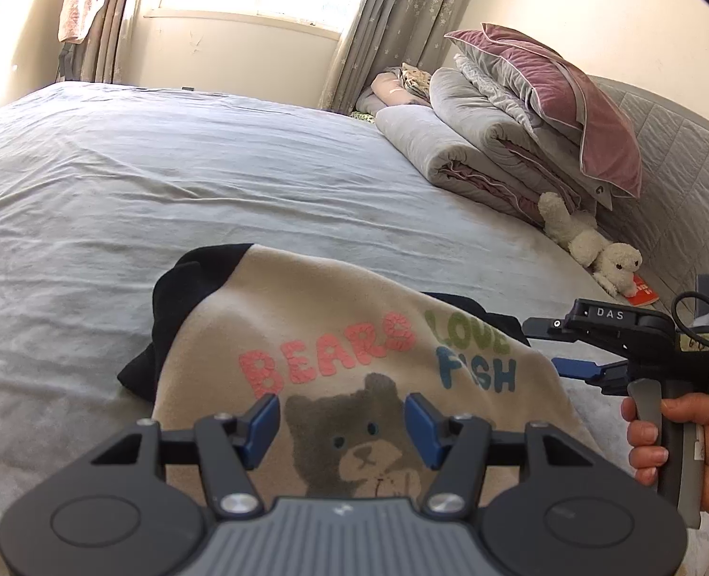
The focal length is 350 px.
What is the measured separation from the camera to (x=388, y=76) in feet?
6.400

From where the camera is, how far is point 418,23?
76.97 inches

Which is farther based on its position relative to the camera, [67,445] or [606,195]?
[606,195]

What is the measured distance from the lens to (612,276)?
26.25 inches

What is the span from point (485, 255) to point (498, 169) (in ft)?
1.243

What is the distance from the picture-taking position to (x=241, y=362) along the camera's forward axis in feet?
0.571

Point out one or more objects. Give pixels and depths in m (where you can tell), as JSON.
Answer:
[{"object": "mauve pillow", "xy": [558, 92], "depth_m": 0.585}, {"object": "grey bed sheet", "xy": [156, 172], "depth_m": 0.438}, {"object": "white plush toy", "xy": [591, 248], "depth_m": 0.698}, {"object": "beige sweatshirt", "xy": [326, 309], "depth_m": 0.216}, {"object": "window", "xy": [250, 2]}, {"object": "red book", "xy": [646, 293], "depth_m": 0.708}]

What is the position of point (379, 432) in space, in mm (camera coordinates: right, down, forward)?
(14, 78, 180)

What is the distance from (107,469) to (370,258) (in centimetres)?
37.1

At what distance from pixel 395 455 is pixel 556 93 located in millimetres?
776

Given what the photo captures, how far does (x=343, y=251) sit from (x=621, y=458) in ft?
1.286

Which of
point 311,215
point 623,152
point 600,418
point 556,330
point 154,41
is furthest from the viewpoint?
point 154,41

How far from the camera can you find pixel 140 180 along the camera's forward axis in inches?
15.78

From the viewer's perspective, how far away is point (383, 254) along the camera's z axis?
43.3cm

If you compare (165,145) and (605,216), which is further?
(605,216)

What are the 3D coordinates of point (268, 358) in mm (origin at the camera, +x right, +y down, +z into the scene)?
(-46, 37, 181)

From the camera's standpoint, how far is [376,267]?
0.401 meters

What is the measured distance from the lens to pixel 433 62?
216.3cm
